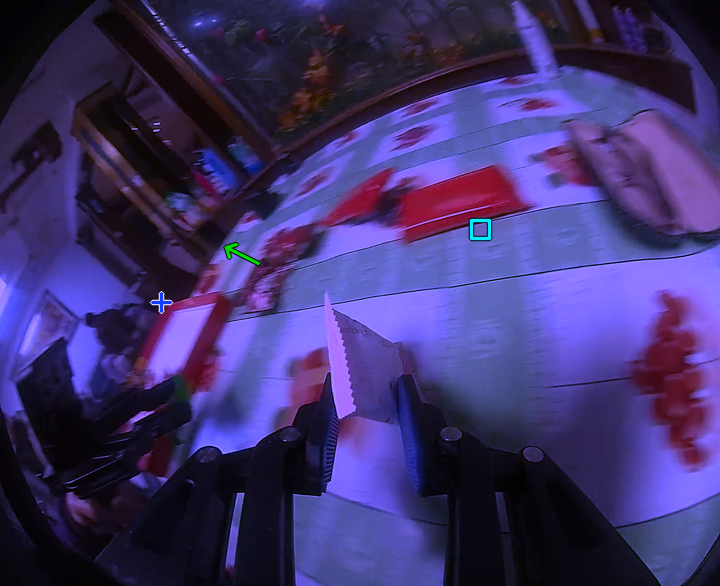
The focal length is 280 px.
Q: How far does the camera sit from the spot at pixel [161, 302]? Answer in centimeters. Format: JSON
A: {"value_cm": 347.4}
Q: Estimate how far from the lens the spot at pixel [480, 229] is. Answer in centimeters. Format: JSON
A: {"value_cm": 18.5}
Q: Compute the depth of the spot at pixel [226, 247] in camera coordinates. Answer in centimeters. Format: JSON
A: {"value_cm": 55.7}
